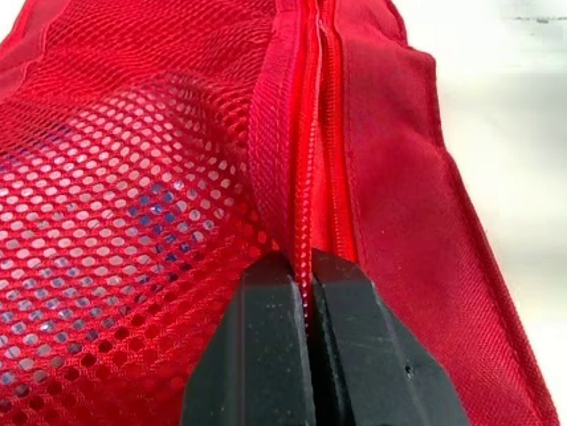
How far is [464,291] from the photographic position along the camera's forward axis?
126mm

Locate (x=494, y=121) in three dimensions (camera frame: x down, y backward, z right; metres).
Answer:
(-0.031, -0.180, 0.071)

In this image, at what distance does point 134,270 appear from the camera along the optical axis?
0.10 m

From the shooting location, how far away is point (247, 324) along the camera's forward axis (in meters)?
0.07

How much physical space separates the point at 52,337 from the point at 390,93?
5.03 inches

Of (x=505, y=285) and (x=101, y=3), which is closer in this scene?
(x=505, y=285)

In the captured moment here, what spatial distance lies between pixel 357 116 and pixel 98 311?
0.10m

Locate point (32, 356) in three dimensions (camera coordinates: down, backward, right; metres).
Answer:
(0.026, -0.093, -0.046)

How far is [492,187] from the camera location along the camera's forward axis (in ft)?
0.51

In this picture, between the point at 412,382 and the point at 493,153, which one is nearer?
the point at 412,382

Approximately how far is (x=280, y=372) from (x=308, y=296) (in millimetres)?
18

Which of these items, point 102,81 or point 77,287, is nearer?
point 77,287

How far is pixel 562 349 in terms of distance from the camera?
12.0 cm

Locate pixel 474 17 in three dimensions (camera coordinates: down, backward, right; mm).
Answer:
(-84, -231, 83)

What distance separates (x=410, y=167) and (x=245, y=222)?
2.54 inches

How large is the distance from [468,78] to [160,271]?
146 millimetres

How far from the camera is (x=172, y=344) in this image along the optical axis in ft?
0.31

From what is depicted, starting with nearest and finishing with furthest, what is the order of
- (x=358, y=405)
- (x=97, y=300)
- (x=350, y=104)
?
(x=358, y=405), (x=97, y=300), (x=350, y=104)

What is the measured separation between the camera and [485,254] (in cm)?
13.2

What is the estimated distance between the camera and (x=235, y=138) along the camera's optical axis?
0.368ft

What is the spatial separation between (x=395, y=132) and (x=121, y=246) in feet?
0.30

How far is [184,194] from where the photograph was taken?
11.4cm

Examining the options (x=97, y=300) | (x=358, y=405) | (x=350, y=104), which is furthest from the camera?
(x=350, y=104)
